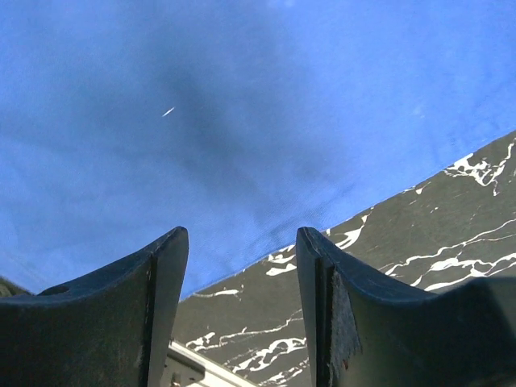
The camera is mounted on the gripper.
Is the blue fabric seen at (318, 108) inside 5.4 in of the manipulator's finger tips? Answer yes or no.
Answer:
Yes
